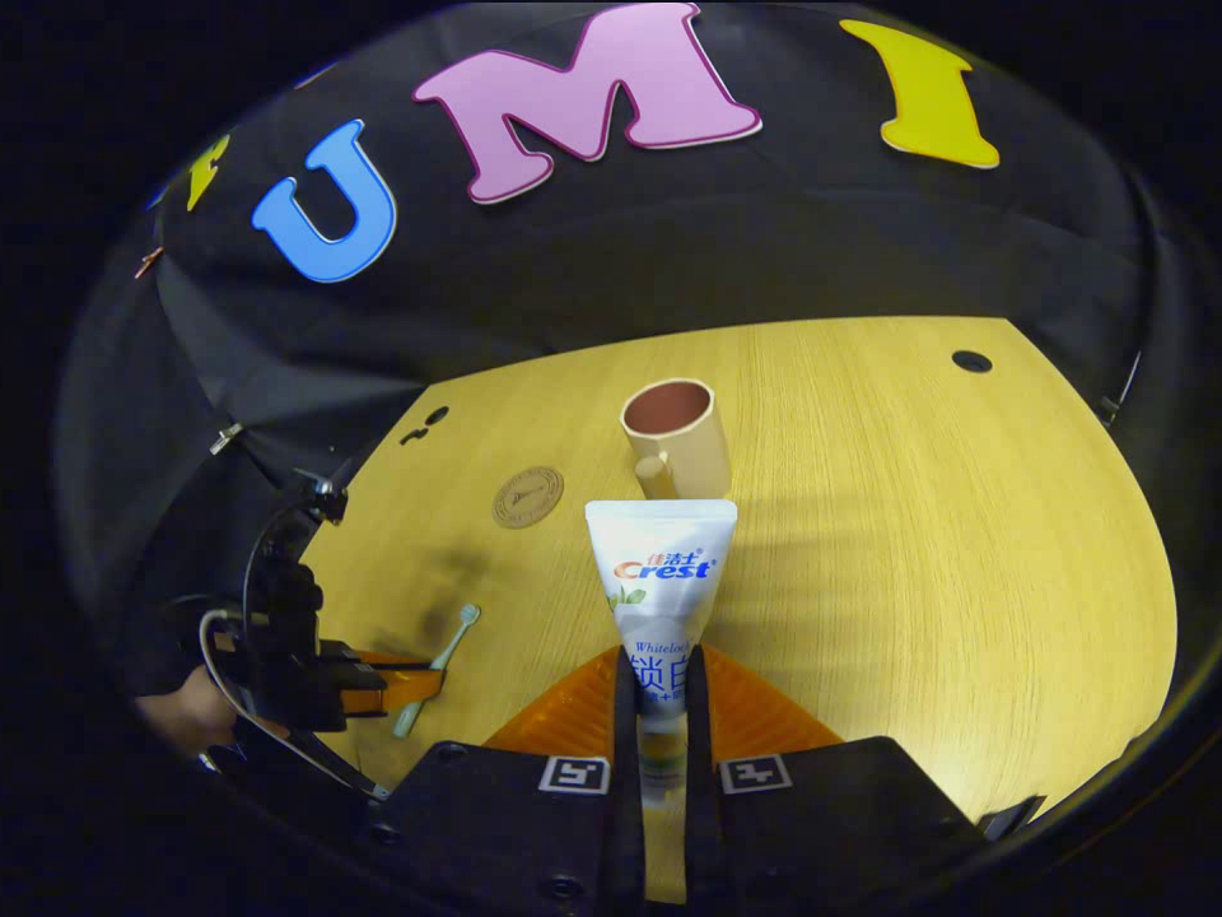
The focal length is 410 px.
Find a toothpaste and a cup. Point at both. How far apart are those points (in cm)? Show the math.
Toothpaste: pixel (657, 536), depth ≈ 11.6 cm
Cup: pixel (668, 415), depth ≈ 36.7 cm
Offset in the image plane ≈ 7.8 cm
Depth offset = 36.7 - 11.6 = 25.1 cm
Straight-line distance = sqrt(offset in the image plane^2 + depth offset^2) = sqrt(7.8^2 + 25.1^2) = 26.3 cm
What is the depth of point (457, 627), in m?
0.33
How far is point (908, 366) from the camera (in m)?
0.42
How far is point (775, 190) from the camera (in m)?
0.36
